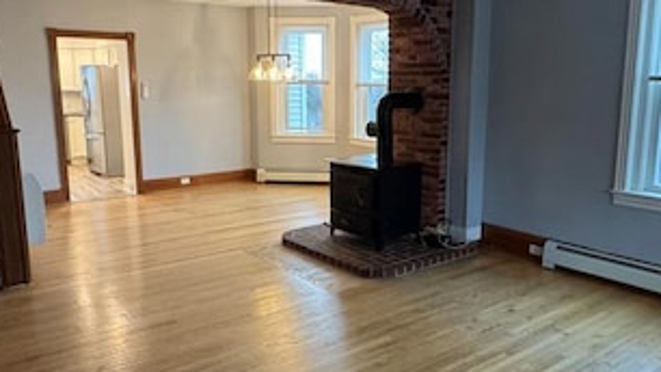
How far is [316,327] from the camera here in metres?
3.36

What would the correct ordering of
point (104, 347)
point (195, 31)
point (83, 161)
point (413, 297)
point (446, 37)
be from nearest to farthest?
point (104, 347) < point (413, 297) < point (446, 37) < point (195, 31) < point (83, 161)

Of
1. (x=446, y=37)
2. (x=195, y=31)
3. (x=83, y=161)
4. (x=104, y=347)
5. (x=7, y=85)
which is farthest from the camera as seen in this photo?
(x=83, y=161)

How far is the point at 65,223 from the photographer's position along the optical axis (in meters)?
5.89

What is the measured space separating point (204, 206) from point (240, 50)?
8.16 feet

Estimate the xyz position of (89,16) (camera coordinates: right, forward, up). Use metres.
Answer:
(-2.79, 6.82, 1.97)

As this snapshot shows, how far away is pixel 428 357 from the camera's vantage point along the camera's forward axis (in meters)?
2.98

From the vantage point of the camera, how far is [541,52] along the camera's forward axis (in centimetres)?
431

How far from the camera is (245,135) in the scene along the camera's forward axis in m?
8.24

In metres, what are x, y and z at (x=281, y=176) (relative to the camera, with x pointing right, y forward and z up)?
(-0.67, 8.11, 0.14)

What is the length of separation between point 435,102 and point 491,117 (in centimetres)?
48

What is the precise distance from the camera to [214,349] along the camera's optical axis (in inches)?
122

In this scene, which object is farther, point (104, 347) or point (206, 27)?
point (206, 27)

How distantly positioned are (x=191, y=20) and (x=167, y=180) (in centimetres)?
209

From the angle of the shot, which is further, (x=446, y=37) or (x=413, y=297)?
(x=446, y=37)

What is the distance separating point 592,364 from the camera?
2892 mm

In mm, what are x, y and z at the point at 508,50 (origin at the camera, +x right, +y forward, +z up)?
(1412, 4515, 1068)

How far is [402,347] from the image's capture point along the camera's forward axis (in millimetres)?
3105

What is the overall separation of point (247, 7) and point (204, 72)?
105cm

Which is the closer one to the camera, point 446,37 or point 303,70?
point 446,37

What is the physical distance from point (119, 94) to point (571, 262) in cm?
586

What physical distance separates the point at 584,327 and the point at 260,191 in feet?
15.9

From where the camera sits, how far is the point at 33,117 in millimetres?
6638
